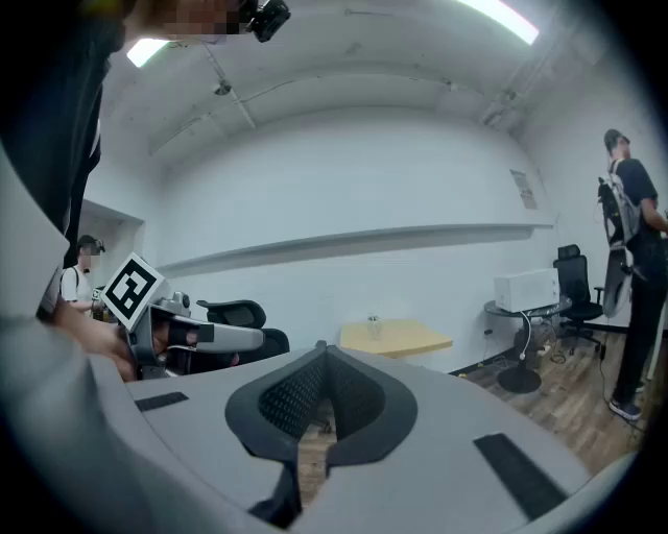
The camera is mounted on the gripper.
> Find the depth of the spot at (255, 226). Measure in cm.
Around 129.2 cm
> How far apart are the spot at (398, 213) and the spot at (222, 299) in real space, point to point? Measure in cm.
Around 187.5 cm
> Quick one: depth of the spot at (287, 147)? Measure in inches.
Around 53.5 in
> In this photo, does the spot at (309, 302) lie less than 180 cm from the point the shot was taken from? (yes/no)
Yes
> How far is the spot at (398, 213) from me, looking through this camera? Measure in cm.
Around 119.9 cm
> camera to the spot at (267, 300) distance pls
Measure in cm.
Around 139.0 cm
